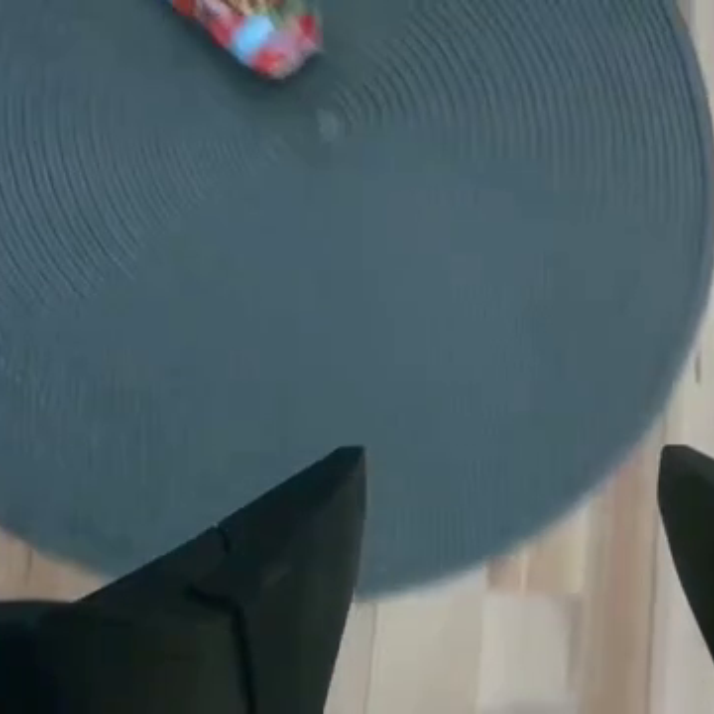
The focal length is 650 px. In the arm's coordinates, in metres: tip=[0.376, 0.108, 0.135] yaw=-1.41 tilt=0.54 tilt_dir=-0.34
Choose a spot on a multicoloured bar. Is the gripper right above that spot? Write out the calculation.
Multicoloured bar: at (248, 30)
Spot straight below the gripper: (371, 443)
Error right in the picture: about -0.052 m
Error up in the picture: about 0.153 m
Picture right, in the arm's axes = (cos(yaw), sin(yaw)) = (cos(-1.41), sin(-1.41)) = (0.160, -0.987)
Picture up, in the arm's axes = (-sin(yaw), cos(yaw)) = (0.987, 0.160)
Move = error right * picture right + error up * picture up = -0.052 * (0.160, -0.987) + 0.153 * (0.987, 0.160) = (0.143, 0.076) m
Goal = tip + move = (0.376, 0.108) + (0.143, 0.076) = (0.519, 0.184) m
Length of the move = sqrt(0.143^2 + 0.076^2) = 0.162 m
Lined up (within 0.02 m)? 0.162 >= 0.02, so no
